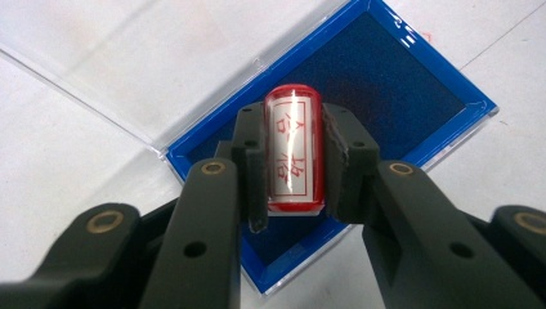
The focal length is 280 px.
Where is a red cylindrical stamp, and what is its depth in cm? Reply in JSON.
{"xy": [292, 106], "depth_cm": 10.5}
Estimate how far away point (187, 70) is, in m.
0.164
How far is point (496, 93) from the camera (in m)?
0.137
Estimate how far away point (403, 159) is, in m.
0.124
